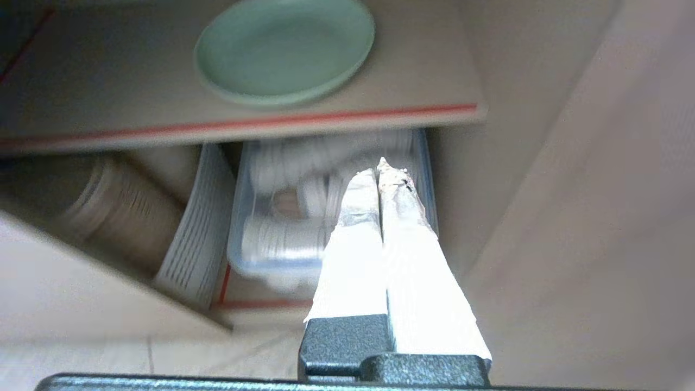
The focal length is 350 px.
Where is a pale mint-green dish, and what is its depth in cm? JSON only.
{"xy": [283, 48], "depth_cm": 42.3}
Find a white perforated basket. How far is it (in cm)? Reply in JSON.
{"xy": [187, 276], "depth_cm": 59.1}
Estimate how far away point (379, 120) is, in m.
0.352
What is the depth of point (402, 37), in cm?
41.5
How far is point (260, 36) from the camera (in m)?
0.437
